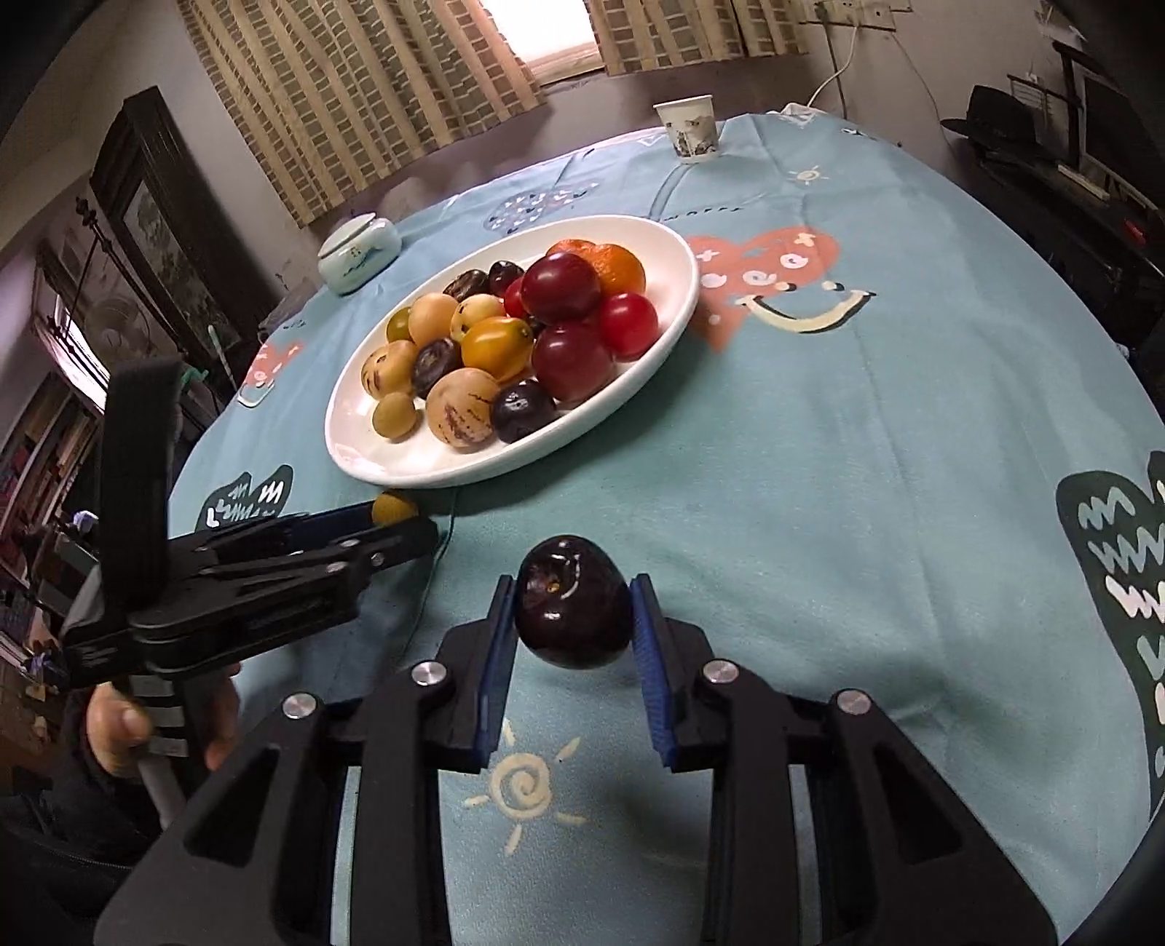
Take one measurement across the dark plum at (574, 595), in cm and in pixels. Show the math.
True span ≈ 3.6 cm
Endpoints: (569, 668), (579, 536)
Span in pixels = √((579 - 569)² + (668 - 536)²) = 132 px
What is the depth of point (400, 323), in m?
0.29
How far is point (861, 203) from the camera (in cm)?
24.5
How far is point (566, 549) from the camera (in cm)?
11.9
